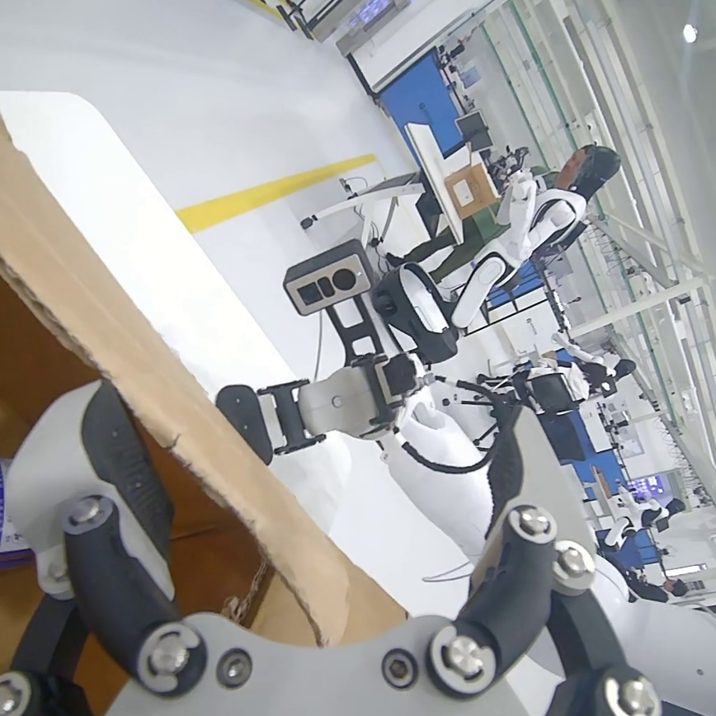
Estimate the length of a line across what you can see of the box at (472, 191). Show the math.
Physical span ~ 25.3 cm
Edge pixels: (461, 168), (481, 210)
Apparent span = sqrt((481 - 461)**2 + (210 - 168)**2) = 47 px
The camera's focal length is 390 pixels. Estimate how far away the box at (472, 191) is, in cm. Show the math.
Depth = focal length * physical span / apparent span = 390 * 25.3 / 47 = 209.9 cm
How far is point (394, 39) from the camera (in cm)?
488.5
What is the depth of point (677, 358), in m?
5.659
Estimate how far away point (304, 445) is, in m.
0.289
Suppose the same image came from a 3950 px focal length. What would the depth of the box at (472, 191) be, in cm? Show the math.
Depth = focal length * physical span / apparent span = 3950 * 25.3 / 47 = 2126.3 cm
